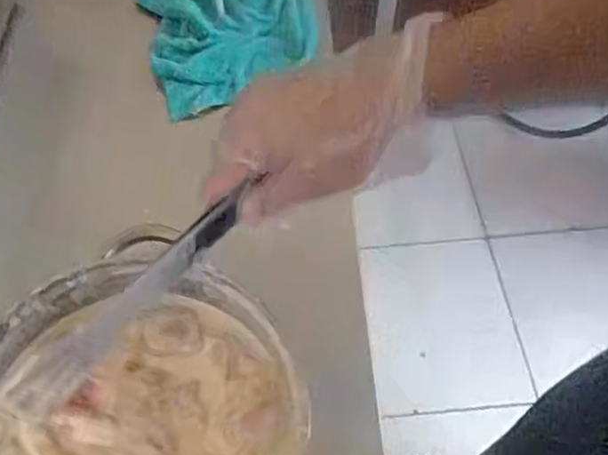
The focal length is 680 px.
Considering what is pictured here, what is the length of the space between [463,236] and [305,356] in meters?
0.893

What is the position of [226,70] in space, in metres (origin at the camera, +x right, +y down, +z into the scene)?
(-0.088, -0.178, 0.763)

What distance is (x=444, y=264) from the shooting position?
1.675 m

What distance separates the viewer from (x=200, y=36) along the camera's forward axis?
0.777 m

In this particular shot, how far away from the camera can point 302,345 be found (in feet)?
2.780

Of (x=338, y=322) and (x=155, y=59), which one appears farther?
(x=338, y=322)

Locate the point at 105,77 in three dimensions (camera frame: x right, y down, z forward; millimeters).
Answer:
(-290, -219, 976)

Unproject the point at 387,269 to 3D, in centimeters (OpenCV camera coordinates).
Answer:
(20.2, 10.3, 165.5)

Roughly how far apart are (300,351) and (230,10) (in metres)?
0.423

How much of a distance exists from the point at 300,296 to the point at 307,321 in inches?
1.29

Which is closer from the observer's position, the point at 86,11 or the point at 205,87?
the point at 205,87

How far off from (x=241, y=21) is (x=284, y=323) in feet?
1.209

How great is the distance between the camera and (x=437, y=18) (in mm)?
391

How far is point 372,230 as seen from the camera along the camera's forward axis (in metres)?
1.578

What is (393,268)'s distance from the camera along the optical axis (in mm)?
1656

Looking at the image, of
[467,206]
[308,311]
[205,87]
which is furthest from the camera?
[467,206]

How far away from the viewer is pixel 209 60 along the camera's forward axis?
765mm

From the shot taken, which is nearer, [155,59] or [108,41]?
[155,59]

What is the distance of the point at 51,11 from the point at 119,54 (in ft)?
0.357

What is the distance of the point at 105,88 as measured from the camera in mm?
986

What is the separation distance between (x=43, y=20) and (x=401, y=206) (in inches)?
35.38

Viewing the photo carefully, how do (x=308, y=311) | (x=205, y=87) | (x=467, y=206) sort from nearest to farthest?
(x=205, y=87) < (x=308, y=311) < (x=467, y=206)

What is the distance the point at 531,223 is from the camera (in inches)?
64.90
